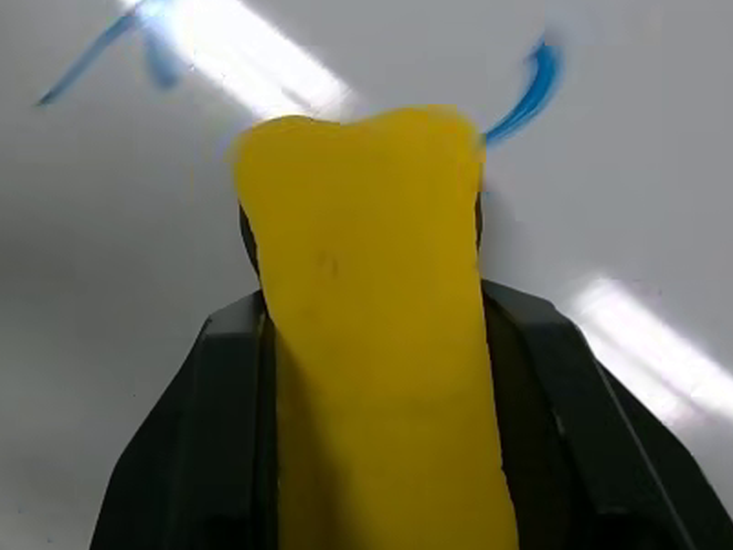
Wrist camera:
**what is distance between the eraser located at (382,362) and the surface at (730,251)
[millimeters]**
About 71 millimetres.

**Can you estimate how far the surface at (382,128) is from the short curved stroke located at (532,95) (millimeters)?**
My estimate is 42 millimetres.

**Work out how far the short curved stroke located at (532,95) is from the camera's viewpoint. [millimeters]**
About 125 millimetres from the camera.

